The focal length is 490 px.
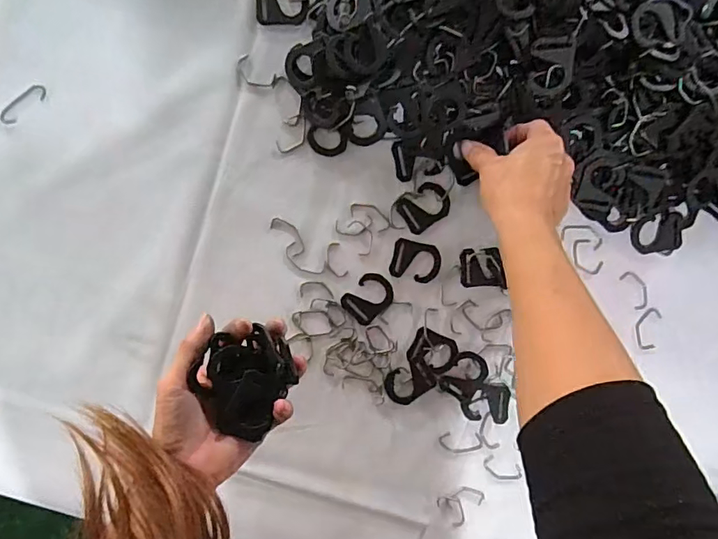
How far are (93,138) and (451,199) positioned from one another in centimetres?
30.9

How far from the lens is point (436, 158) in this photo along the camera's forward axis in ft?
1.437

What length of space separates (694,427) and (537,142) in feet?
1.084

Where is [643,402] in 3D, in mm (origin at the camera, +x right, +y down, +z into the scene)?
(149, 70, 261)

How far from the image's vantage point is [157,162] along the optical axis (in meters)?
0.413

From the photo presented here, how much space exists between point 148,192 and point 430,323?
0.271 meters

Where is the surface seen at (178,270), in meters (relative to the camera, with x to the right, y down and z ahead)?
(-0.157, 0.002, 0.418)

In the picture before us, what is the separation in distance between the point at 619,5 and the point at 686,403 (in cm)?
36.2

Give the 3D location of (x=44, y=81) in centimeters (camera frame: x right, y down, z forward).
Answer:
(-25.8, -15.4, 40.1)

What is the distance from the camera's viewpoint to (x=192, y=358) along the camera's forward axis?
33.1 cm

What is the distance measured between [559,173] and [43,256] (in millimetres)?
419

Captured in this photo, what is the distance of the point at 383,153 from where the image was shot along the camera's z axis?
43.3 centimetres

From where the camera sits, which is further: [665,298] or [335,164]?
[665,298]

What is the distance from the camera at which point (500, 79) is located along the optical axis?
427 mm

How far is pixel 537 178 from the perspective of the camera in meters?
0.366

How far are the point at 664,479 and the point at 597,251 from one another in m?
0.269

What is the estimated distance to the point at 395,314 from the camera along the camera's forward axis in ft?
1.452

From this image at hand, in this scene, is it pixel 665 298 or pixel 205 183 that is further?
pixel 665 298

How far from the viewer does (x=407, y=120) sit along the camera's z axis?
427mm

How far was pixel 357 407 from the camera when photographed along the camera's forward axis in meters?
0.440
